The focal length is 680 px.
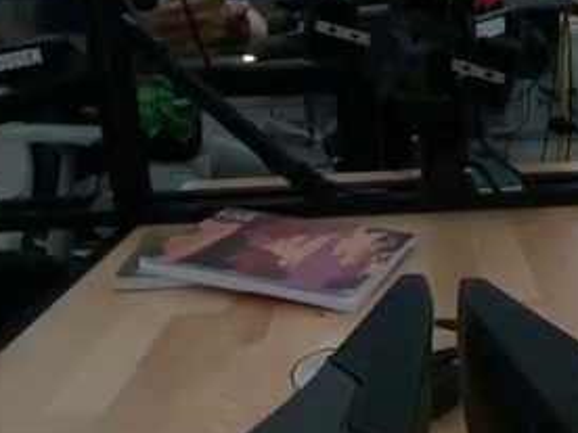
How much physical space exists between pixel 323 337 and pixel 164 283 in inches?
7.19

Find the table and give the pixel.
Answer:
(204, 344)

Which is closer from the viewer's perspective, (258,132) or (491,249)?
(491,249)

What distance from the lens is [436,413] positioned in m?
0.397

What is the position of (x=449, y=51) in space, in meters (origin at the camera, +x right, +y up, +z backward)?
(0.139, 0.143, -0.574)

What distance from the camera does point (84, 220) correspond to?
80.9 cm

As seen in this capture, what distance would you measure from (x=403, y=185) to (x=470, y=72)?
23.1 centimetres

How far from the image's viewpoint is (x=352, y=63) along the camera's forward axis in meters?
0.591

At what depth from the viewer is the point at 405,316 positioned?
8.9 cm

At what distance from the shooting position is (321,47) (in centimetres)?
59.2

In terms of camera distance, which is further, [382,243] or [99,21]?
[99,21]

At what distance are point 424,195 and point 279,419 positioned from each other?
696 mm

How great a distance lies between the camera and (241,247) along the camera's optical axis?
652mm

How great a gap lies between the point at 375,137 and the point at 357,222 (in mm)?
374

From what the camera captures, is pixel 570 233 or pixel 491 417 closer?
pixel 491 417

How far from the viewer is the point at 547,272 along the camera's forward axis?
1.855 feet

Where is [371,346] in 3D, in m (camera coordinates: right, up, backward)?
(0.010, -0.015, -0.080)

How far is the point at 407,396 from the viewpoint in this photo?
0.218 feet
